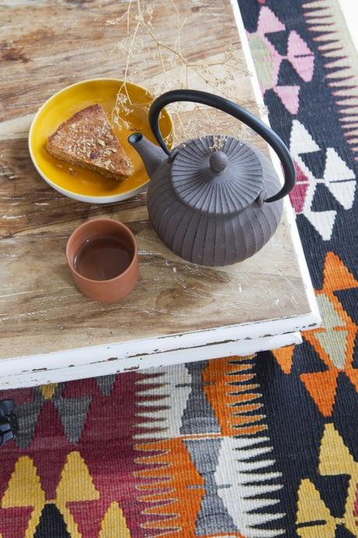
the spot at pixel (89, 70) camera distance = 1.060 metres
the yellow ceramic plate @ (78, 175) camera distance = 1.009 metres
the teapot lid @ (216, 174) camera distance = 0.854 metres
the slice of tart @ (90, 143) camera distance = 0.997 metres
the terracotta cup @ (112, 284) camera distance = 0.895 metres
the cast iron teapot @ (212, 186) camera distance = 0.857 metres
